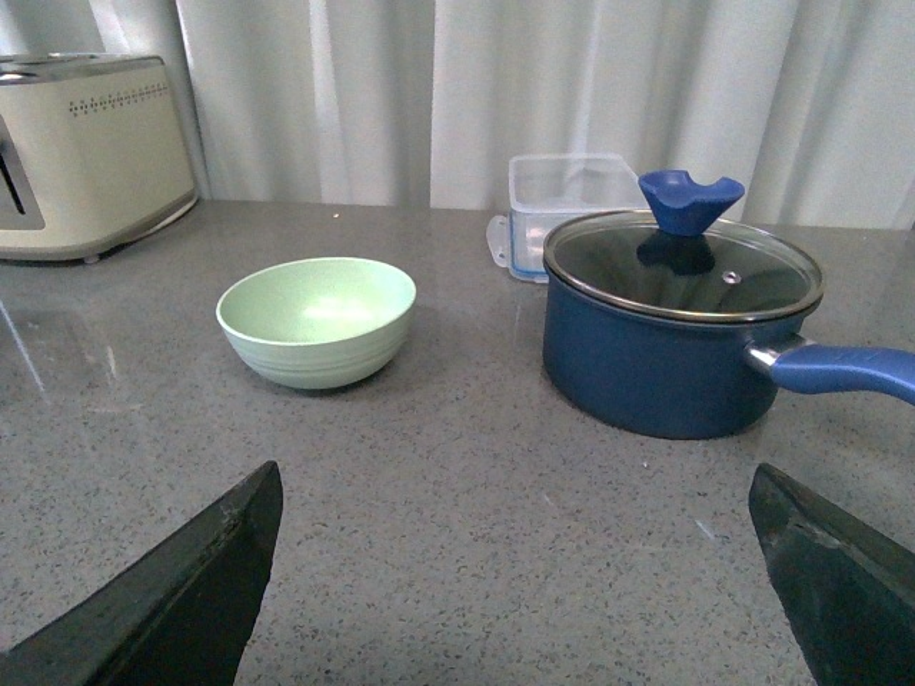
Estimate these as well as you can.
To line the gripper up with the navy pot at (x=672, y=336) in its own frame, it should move 106 mm to the right and 77 mm down.
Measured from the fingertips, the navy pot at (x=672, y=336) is 233 mm away.
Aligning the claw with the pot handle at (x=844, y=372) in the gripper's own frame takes 170 mm to the right and 70 mm down.
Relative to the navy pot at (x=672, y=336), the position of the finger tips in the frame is lower.
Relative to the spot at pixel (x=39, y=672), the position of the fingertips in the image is higher.
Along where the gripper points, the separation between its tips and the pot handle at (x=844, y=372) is 145 mm.
